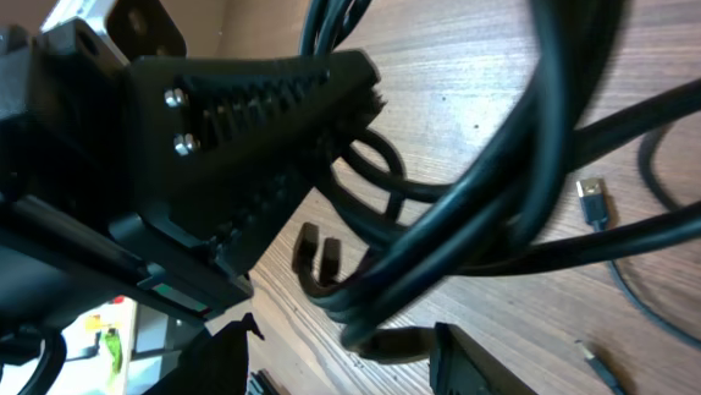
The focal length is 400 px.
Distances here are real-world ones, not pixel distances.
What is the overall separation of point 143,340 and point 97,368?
0.254 metres

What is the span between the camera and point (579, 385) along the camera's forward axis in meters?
0.275

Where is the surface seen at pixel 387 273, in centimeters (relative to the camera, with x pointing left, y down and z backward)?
(-0.9, 1.9, -10.0)

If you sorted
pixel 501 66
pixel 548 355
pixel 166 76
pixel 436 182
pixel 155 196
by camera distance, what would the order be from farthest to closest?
pixel 436 182
pixel 501 66
pixel 548 355
pixel 166 76
pixel 155 196

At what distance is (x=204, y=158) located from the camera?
10.5cm

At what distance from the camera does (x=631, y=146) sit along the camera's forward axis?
0.258 metres

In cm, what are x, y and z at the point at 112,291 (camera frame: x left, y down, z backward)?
(6.7, 2.7, -11.1)

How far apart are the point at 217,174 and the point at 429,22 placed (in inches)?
14.03

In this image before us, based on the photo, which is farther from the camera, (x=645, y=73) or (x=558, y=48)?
(x=645, y=73)

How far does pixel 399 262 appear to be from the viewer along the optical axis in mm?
99

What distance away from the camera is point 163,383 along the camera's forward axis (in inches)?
2.46

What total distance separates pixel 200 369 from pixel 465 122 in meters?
0.332

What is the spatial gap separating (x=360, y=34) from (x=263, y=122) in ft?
1.320

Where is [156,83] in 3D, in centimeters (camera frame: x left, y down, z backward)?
(5.9, -3.5, -11.9)

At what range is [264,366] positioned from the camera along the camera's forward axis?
62.6 cm

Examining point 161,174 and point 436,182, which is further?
point 436,182

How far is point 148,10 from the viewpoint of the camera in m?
0.162

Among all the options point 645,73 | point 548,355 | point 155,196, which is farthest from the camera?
point 548,355

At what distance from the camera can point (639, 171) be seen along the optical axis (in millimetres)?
255

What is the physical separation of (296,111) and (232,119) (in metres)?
0.020

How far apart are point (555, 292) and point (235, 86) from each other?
27.1 cm

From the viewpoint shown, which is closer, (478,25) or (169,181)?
(169,181)

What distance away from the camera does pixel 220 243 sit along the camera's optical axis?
12.5 centimetres
